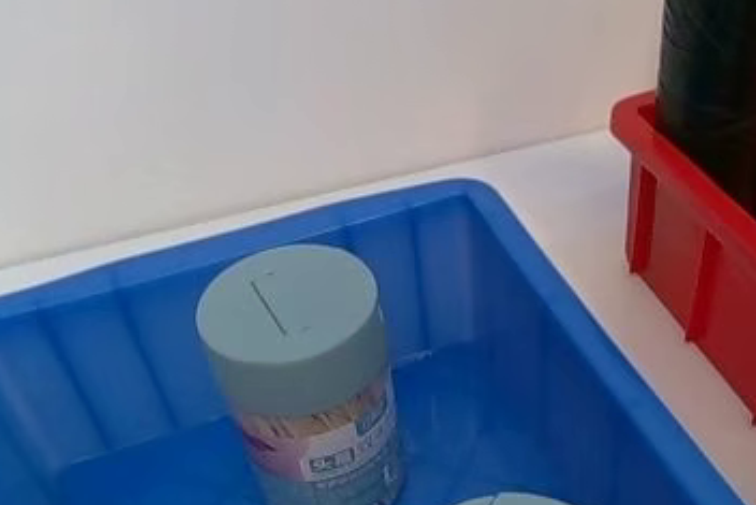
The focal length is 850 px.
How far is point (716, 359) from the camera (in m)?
0.316
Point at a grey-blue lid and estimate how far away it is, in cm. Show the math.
Position in the image: (291, 316)
Edge pixels: (206, 348), (381, 313)
Span in pixels = √((381 - 206)² + (348 - 313)²) = 178 px
True span ≈ 4.5 cm
Depth = focal length × true span / span in pixels = 850 × 4.5 / 178 = 21.5 cm
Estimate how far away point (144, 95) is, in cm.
35.7
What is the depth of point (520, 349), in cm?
27.6
